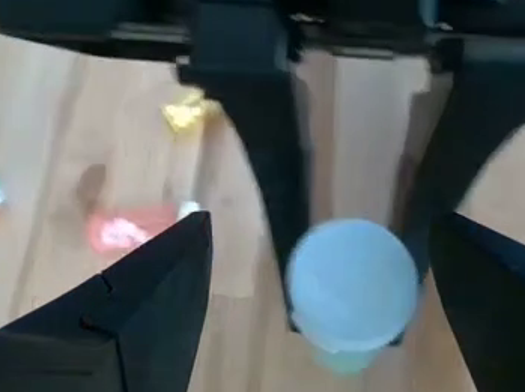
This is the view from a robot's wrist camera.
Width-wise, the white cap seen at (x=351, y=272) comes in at 2.8 cm.
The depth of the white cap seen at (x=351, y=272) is 10.7 cm.
